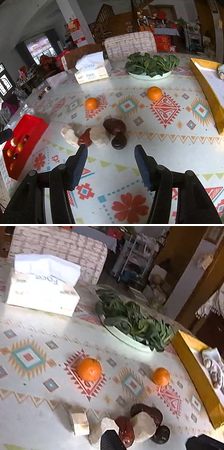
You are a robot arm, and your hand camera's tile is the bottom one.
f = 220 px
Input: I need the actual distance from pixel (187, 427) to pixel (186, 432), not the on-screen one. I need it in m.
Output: ~0.015m
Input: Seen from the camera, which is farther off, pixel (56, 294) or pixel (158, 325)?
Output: Pixel (158, 325)
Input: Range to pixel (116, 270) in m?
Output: ~4.037m
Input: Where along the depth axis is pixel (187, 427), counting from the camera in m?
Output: ~0.369m
